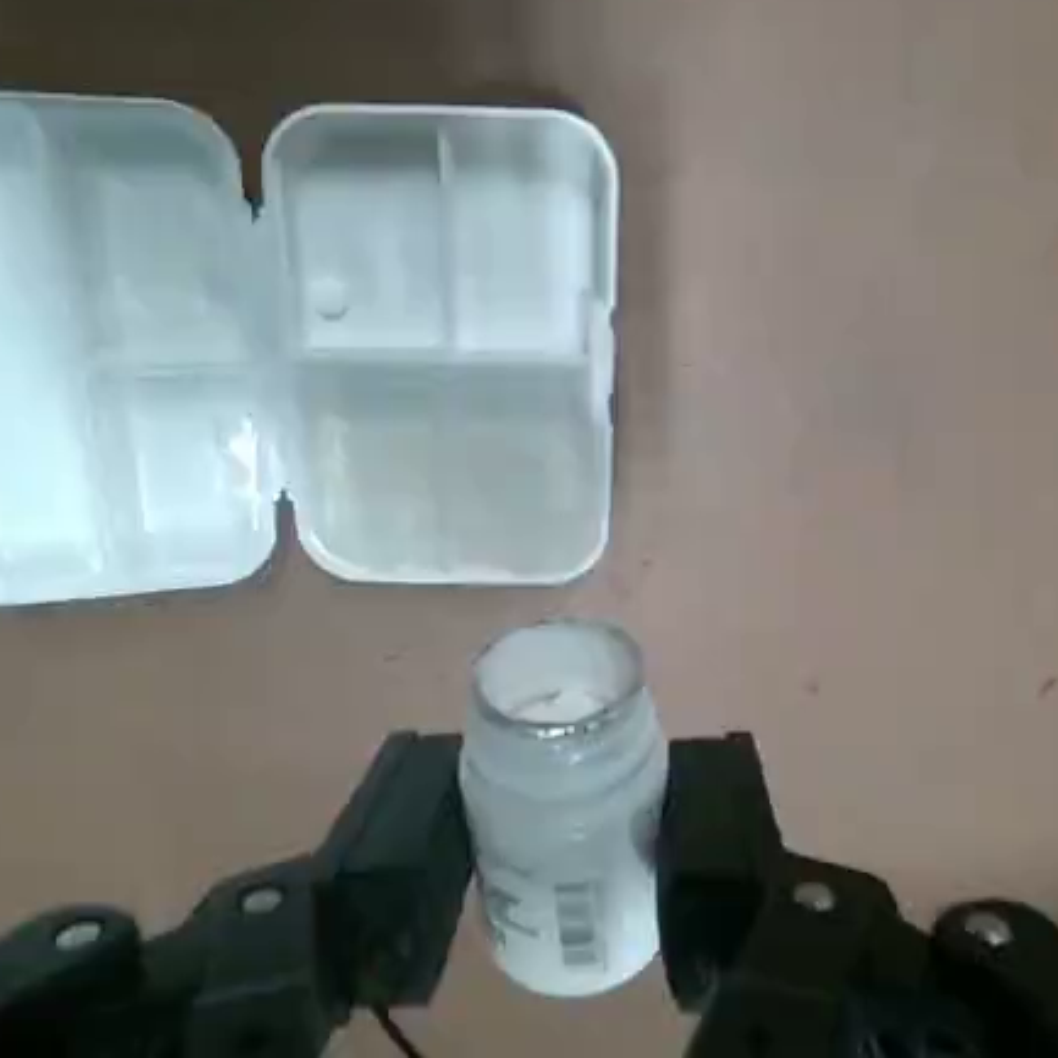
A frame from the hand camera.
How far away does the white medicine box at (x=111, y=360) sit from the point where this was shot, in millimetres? 208
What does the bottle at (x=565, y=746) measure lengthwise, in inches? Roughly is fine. 2
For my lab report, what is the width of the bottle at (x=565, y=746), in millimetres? 24
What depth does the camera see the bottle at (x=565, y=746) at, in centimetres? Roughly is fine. 11
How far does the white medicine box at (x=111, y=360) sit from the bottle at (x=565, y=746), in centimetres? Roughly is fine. 15
